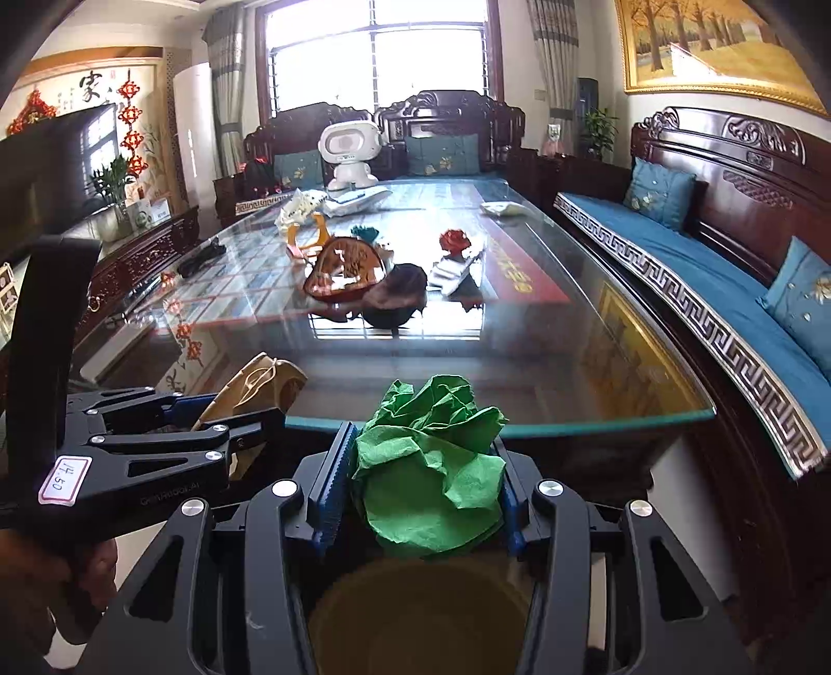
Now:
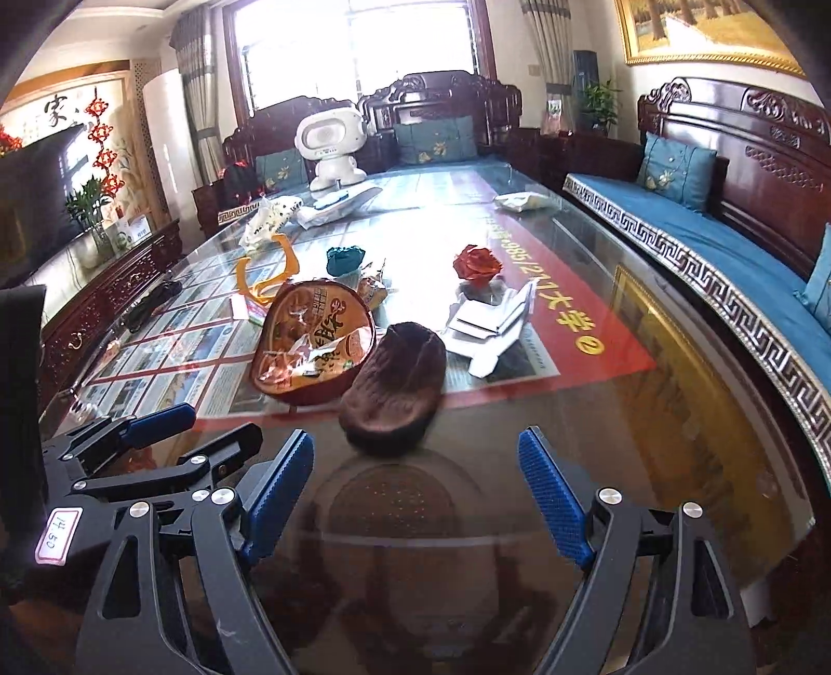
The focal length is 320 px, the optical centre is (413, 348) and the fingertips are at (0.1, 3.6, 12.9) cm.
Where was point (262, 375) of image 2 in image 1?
[311, 288]
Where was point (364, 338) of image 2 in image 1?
[377, 272]
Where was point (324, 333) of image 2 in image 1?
[352, 270]
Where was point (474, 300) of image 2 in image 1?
[449, 260]
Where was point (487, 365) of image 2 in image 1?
[452, 288]
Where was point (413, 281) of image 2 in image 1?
[411, 251]
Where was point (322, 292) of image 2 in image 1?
[354, 244]
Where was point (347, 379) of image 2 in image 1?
[366, 289]
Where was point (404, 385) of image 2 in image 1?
[401, 292]
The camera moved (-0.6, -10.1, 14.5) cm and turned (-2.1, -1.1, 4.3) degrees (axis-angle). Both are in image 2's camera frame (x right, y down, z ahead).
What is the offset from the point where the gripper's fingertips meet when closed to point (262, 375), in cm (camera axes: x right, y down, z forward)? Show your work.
Match in image 1: (311, 288)
Lens distortion: too large to triangulate
Depth ≈ 22.9 cm
Right of the camera ≈ -11.8 cm
Down from the camera ≈ 2.1 cm
Offset = (right, down, depth) − fingertips = (-11.8, 2.1, 22.9) − (0.1, 3.6, 12.9) = (-11.9, -1.5, 10.0) cm
Between the fingers? no
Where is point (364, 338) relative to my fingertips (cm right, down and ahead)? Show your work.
Match in image 1: (377, 272)
Lens distortion: small
Without the rotation = (377, 272) rotated by (2.1, 1.1, -4.3) degrees = (377, 262)
Parallax in y = 262 − 338 = -76 px
Pixels from centre = 262 − 348 = -86 px
Depth = (focal length × move down − pixels from centre × move ahead) ÷ parallax = (320 × (-10.1) − (-86) × 14.5) ÷ (-76) = (-3232 − (-1247)) ÷ (-76) = -1985 ÷ (-76) = 26.1 cm
Right of the camera = (x − centre x) × depth ÷ focal length = (364 − 413) × 26.1 ÷ 320 = -4.0 cm
Down from the camera = (y − centre y) × depth ÷ focal length = (338 − 348) × 26.1 ÷ 320 = -0.8 cm
Offset = (right, down, depth) − fingertips = (-4.0, -0.8, 26.1) − (0.1, 3.6, 12.9) = (-4.1, -4.4, 13.2) cm
Between the fingers? no
